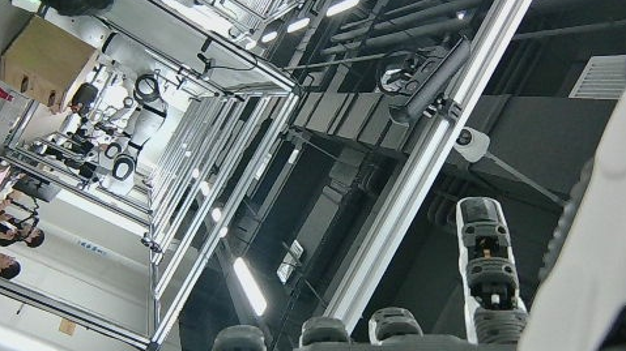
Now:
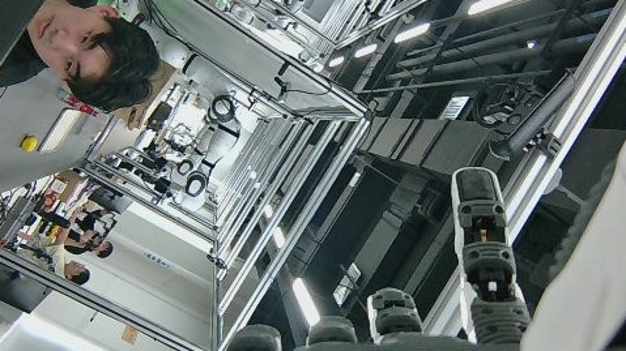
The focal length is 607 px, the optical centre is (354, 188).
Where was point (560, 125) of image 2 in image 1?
[460, 91]
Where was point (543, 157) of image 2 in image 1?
[445, 122]
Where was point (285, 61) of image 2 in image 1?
[208, 37]
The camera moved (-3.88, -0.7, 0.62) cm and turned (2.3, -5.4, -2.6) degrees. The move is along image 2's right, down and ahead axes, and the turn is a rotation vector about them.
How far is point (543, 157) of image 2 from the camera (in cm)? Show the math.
In image 1: (445, 122)
Lens distortion: small
Corrected for the turn = (445, 122) rotated by (-2.3, 5.4, 2.6) degrees = (506, 151)
Parallax in x = 506 − 543 = -37 px
Pixels from centre = 506 − 354 = 152 px
Depth = (focal length × move right − pixels from centre × move ahead) / parallax = (607 × (-3.88) − 152 × 0.62) / (-37) = (-2355.16 − 94.24) / (-37) = -2449.4 / (-37) = 66.2 cm
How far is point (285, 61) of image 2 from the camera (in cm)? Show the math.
In image 1: (208, 37)
Lens distortion: small
Corrected for the turn = (208, 37) rotated by (-2.3, 5.4, 2.6) degrees = (275, 60)
Parallax in x = 275 − 285 = -10 px
Pixels from centre = 275 − 354 = -79 px
Depth = (focal length × move right − pixels from centre × move ahead) / parallax = (607 × (-3.88) − (-79) × 0.62) / (-10) = (-2355.16 − (-48.98)) / (-10) = -2306.18 / (-10) = 230.6 cm
